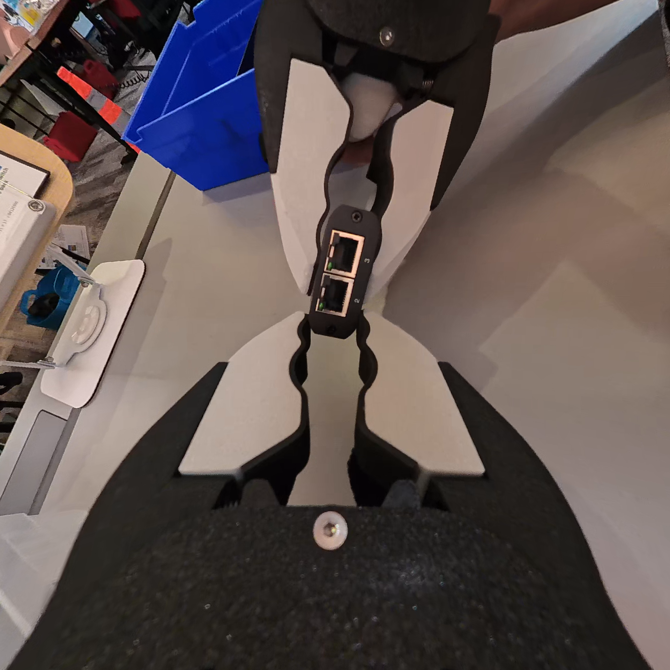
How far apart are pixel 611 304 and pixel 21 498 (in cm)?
66.3

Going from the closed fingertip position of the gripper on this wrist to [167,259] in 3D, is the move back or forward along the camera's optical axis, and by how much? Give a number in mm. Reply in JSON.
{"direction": "forward", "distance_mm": 262}

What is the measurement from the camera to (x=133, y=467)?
6.3cm

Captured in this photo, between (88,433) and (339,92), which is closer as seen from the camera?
(339,92)

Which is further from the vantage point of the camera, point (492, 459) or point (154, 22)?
point (154, 22)

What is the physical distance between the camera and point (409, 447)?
6.7 cm

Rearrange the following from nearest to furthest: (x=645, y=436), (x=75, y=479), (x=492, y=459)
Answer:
1. (x=492, y=459)
2. (x=645, y=436)
3. (x=75, y=479)

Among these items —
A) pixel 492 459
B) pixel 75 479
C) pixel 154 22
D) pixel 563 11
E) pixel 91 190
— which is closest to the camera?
pixel 492 459

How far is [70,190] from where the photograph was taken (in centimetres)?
32.6

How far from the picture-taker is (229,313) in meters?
0.311

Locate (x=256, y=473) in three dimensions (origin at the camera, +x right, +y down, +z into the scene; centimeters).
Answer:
(-1.8, 3.2, 6.4)

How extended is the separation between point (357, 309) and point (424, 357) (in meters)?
0.035

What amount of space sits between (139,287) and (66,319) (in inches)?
7.77

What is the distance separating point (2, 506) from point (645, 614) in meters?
0.666

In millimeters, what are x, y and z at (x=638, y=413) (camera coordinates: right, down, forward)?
(158, 41, 147)

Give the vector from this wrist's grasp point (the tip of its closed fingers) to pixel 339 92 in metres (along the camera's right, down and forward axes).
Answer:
(0.003, -0.088, -0.030)

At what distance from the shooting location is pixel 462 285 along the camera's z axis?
0.208 m

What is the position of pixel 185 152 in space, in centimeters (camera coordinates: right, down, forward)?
(-18.3, -22.3, 34.4)

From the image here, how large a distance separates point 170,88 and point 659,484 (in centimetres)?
60.9

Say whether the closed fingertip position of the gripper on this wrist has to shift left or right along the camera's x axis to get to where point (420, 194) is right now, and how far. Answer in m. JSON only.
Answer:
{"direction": "right", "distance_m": 0.040}

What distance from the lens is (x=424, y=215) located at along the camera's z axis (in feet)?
0.434

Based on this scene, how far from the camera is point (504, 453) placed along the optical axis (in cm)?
6.6

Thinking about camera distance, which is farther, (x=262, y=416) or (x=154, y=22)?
(x=154, y=22)

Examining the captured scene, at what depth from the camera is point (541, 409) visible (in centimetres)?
16.5

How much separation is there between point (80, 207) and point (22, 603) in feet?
12.172

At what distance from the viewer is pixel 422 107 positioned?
0.387ft

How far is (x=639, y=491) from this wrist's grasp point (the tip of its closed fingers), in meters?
0.174
